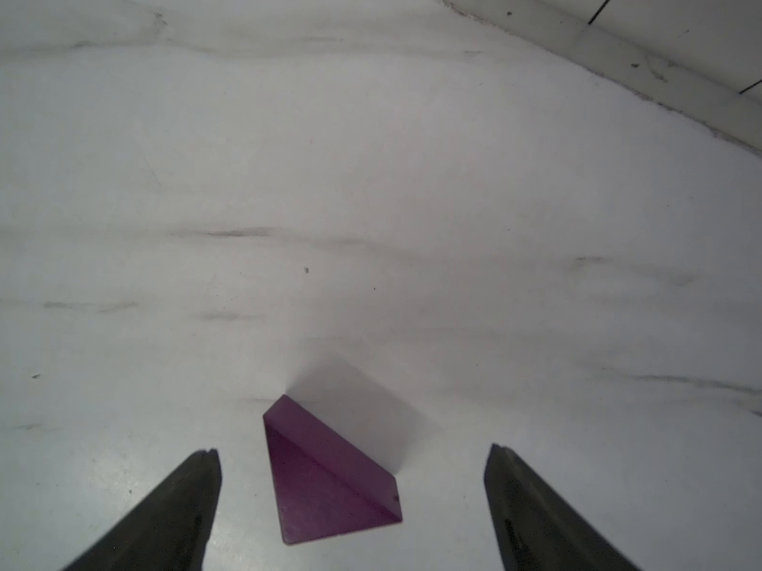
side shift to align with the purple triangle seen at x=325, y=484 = left 0.4 inches
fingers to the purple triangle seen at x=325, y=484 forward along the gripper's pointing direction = 0.3 inches
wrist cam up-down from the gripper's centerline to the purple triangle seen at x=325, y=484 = down 0.7 inches
